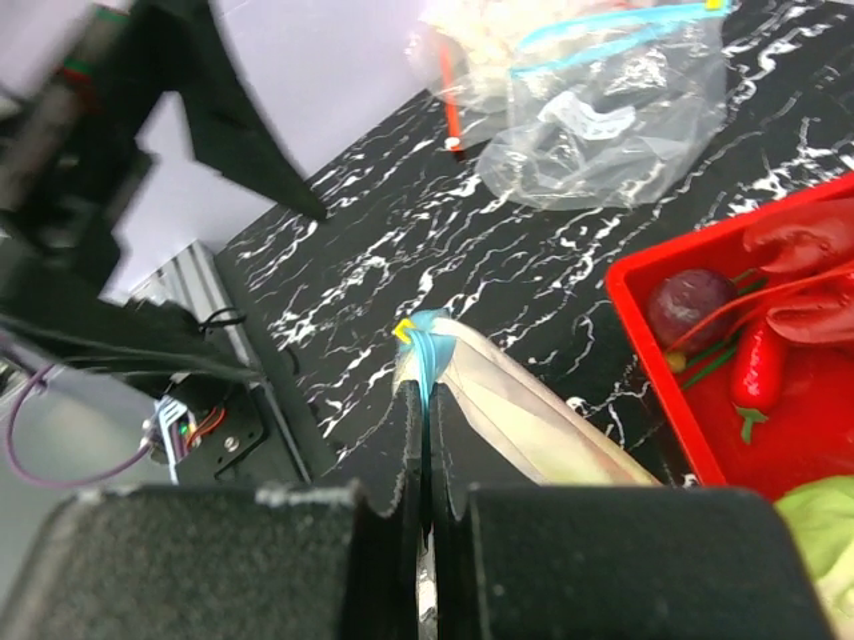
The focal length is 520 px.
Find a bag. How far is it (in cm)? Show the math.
Position in the image: (615, 116)
Endpoints: (510, 110), (723, 101)
Span in pixels = sqrt((723 - 510)**2 + (110 - 101)**2) = 213 px
Actual span ~ 21.6 cm
Distance from the camera = focal length * actual span / span in pixels = 520 * 21.6 / 213 = 52.7 cm
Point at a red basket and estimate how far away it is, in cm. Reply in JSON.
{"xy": [805, 446], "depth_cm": 34.2}
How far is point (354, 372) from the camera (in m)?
0.535
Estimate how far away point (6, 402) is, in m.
0.766
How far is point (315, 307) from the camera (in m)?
0.611
